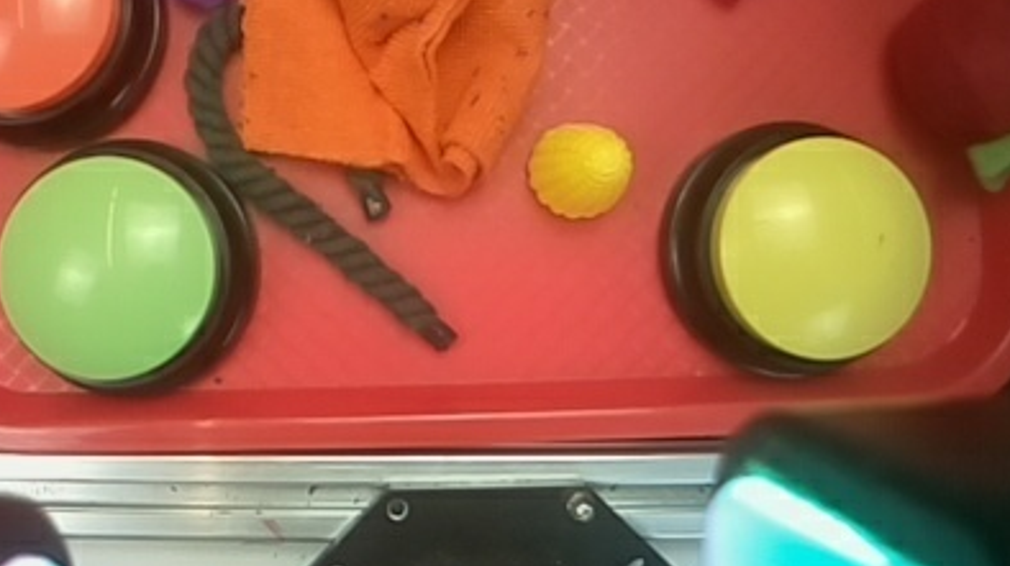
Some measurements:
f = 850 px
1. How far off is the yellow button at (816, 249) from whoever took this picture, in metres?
Around 0.260 metres
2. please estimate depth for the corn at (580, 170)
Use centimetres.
Around 27.4 centimetres
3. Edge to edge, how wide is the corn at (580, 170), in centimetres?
Around 3.4 centimetres
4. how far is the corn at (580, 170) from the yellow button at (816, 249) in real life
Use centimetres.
Around 7.7 centimetres
